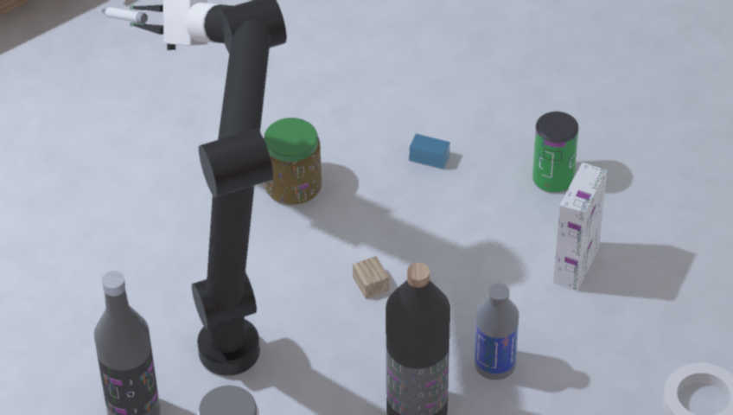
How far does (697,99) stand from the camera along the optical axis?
351.1 cm

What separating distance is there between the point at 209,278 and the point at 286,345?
24.3 centimetres

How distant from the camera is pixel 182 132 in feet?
11.406

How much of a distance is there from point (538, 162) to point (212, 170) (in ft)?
2.671

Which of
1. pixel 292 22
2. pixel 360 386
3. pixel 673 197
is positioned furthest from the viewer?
pixel 292 22

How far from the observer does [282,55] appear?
3.589 m

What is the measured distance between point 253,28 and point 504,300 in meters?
0.523

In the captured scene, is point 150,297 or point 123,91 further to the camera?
point 123,91

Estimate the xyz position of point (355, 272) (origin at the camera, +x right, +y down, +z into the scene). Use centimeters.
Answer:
(-1.6, 9.8, 325.0)

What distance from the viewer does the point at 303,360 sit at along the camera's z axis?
3.171 meters

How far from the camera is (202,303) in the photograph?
3045 mm

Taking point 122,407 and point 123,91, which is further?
point 123,91

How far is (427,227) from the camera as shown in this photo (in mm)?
3338

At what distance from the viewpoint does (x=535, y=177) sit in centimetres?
337.8

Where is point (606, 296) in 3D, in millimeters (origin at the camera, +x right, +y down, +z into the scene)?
(359, 134, 3244)

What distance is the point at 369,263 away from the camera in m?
3.251

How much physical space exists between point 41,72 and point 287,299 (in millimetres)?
638

